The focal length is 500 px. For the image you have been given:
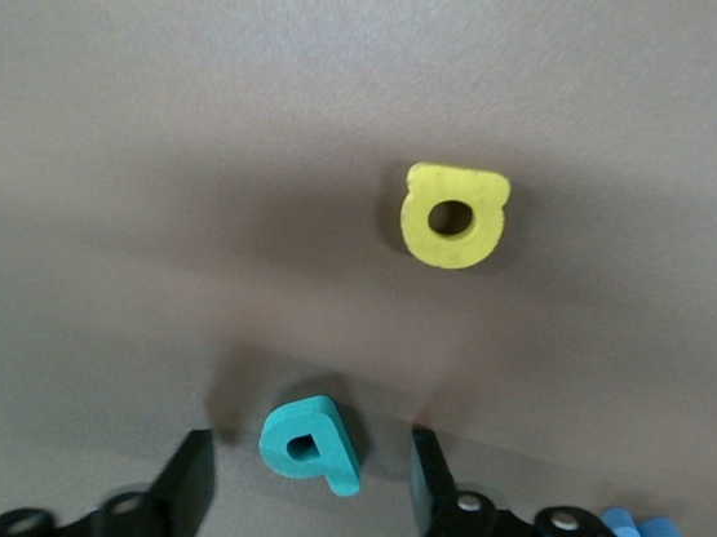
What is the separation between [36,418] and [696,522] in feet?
0.69

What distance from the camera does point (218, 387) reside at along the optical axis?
14.9 cm

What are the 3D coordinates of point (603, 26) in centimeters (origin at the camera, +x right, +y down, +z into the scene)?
(5.5, -5.5, 11.4)

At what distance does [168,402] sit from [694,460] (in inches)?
6.24

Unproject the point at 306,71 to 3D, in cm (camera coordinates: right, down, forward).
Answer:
(-1.2, -4.7, 11.9)

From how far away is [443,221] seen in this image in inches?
5.16

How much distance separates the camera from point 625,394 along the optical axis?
0.475ft

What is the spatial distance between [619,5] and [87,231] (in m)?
0.14

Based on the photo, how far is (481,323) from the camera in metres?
0.14

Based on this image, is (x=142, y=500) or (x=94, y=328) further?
(x=94, y=328)

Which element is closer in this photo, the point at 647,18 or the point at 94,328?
the point at 647,18

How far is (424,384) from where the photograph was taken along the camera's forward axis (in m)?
0.15

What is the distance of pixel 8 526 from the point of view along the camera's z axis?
0.10 meters

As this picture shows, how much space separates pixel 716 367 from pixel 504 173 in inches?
3.24

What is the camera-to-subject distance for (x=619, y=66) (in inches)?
4.57

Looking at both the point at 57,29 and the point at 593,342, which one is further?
the point at 593,342

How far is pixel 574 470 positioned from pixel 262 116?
0.450ft

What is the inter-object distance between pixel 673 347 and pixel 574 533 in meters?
0.07

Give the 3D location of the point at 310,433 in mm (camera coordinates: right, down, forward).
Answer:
(-14, 49, 147)

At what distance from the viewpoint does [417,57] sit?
0.384ft

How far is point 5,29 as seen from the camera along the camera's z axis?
0.387 ft
